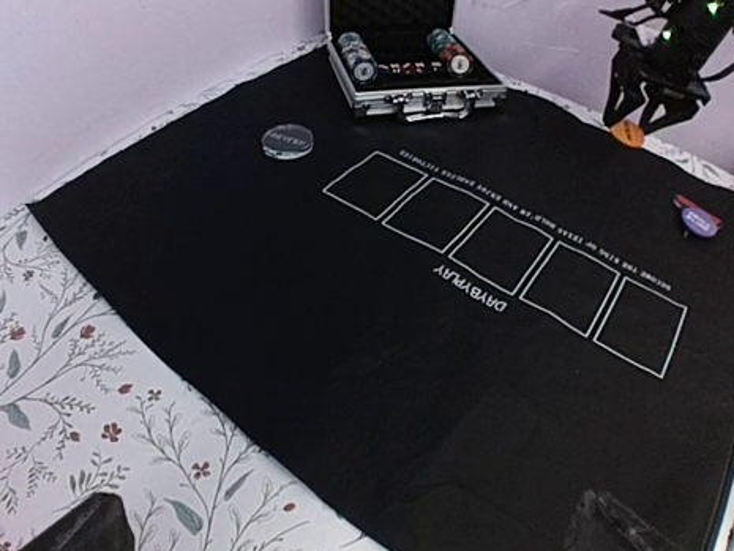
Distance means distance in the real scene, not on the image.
Judging from the image, how far is the spot at [136, 32] from the spot at [37, 476]? Tell me briefly. -> Around 19.7 inches, point to point.
So how far away from us is the spot at [71, 40] in this picture? Tell me briefly. -> It's roughly 19.4 inches from the lens.
For this photo, is the spot at [422, 248] or the spot at [371, 161] closer to the camera? Tell me briefly. -> The spot at [422, 248].
Estimate how far from the lens the spot at [37, 476] is. Tell me briefly. -> It's roughly 13.1 inches from the lens.
How far is the spot at [321, 103] from me, looking through this camera? Tell me briefly. -> It's roughly 26.6 inches from the lens.
So how far away from us is the spot at [617, 114] in this picture? Tell me briefly. -> About 20.9 inches.
Camera-to-spot at [136, 32] range? Tell me briefly. -> Estimated at 22.0 inches.
